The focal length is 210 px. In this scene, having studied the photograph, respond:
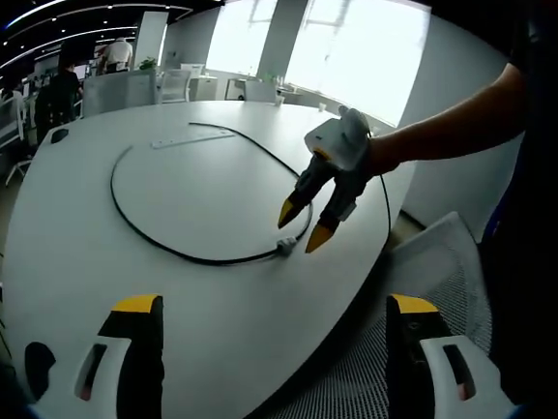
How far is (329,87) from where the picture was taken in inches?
98.40

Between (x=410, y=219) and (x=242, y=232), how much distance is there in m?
2.692

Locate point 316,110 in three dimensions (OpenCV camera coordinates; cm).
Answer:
(38.0, -97.9, 184.8)

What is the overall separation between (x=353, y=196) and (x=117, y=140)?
67.0 cm

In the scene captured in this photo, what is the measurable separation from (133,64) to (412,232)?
757.0 centimetres

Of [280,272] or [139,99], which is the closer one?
[280,272]

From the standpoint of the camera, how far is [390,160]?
0.268 meters

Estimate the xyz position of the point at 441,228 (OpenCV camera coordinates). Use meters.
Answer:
(0.299, 0.036, 0.288)

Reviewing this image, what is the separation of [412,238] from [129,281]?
1.603 ft

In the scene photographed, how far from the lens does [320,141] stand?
0.775 ft

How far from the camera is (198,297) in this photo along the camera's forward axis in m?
0.220

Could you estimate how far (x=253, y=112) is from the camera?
1.054 meters

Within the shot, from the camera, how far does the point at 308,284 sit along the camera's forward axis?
0.280 meters

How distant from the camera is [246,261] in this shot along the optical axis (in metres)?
0.284

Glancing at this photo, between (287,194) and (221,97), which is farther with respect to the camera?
(221,97)

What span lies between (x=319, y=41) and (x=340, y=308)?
3.377 m

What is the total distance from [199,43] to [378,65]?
4625 mm

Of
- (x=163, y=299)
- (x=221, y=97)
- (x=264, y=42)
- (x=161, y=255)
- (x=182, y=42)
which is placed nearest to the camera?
(x=163, y=299)

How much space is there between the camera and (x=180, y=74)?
2410 millimetres

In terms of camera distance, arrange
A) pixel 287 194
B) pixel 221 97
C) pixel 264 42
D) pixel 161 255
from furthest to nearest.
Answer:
pixel 221 97, pixel 264 42, pixel 287 194, pixel 161 255

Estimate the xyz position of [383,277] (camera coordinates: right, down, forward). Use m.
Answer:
(0.201, 0.130, 0.342)

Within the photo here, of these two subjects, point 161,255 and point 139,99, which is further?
point 139,99

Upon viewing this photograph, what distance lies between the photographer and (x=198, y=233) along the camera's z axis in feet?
0.983
